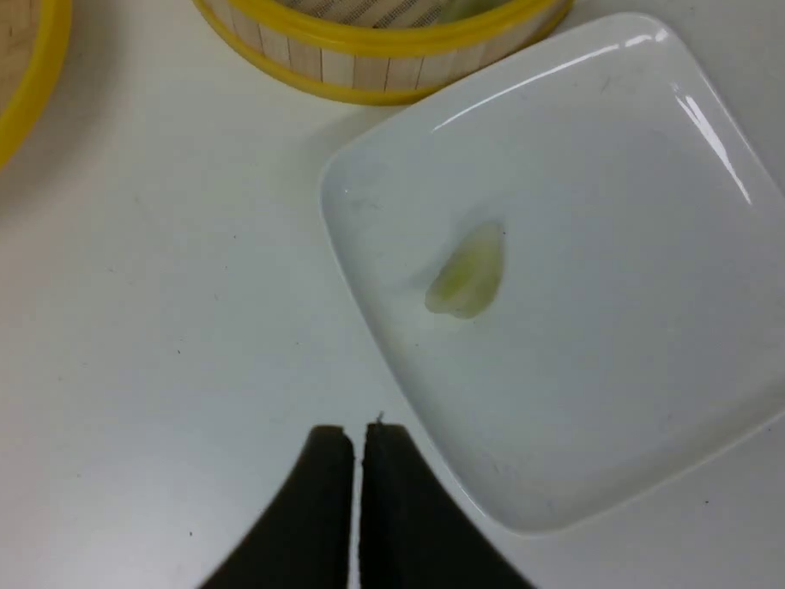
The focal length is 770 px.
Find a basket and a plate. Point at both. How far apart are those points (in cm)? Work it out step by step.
Basket: pixel (343, 42), depth ≈ 38.4 cm
Plate: pixel (664, 330), depth ≈ 42.6 cm
Offset in the image plane ≈ 22.8 cm
Depth offset = 42.6 - 38.4 = 4.2 cm
Straight-line distance = √(offset in the image plane² + depth offset²) = √(22.8² + 4.2²) = 23.2 cm
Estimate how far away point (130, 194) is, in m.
0.44
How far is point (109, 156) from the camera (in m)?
0.44
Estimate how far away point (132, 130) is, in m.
0.45
